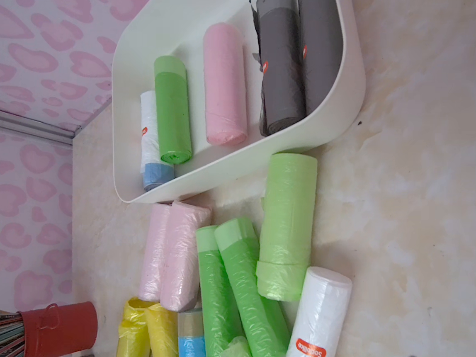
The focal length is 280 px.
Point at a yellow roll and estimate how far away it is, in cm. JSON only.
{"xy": [161, 318], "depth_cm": 38.4}
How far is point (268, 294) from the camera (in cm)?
27.2
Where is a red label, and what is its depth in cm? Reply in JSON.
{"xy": [310, 349], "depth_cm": 25.0}
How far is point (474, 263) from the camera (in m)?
0.22
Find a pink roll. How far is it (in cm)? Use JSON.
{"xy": [224, 69], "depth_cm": 33.5}
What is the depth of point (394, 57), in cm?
26.4
